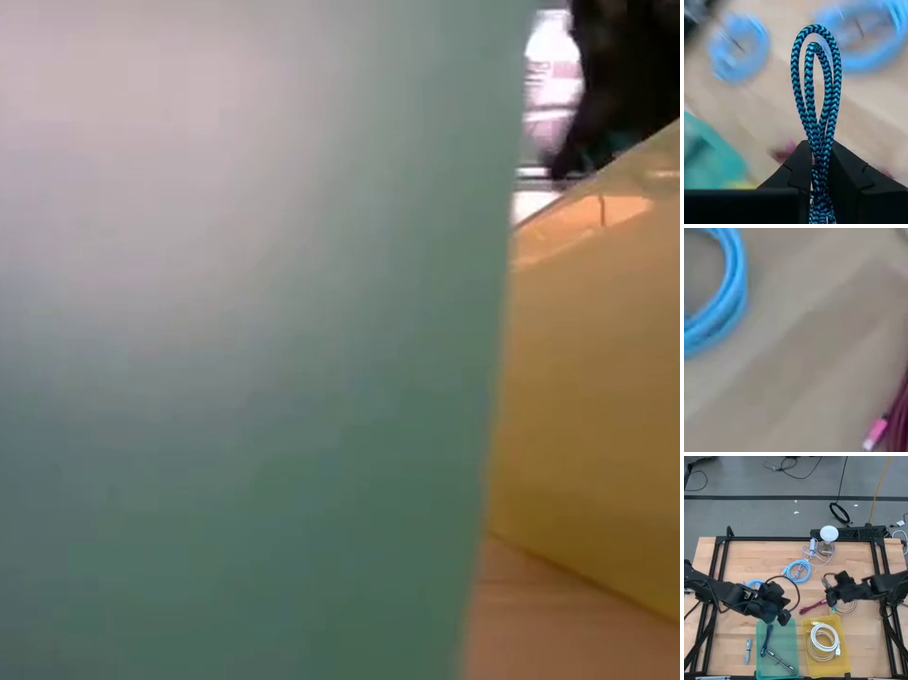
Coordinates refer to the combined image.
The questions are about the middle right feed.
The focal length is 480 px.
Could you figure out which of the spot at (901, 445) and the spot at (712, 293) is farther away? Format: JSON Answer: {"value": "spot at (712, 293)"}
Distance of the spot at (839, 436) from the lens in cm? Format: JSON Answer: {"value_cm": 35.6}
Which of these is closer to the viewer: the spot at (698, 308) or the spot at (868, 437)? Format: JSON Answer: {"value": "spot at (868, 437)"}
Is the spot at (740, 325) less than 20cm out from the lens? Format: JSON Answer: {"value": false}
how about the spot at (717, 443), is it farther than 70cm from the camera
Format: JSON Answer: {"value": false}
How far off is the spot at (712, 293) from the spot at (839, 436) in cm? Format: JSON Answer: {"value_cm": 15.2}
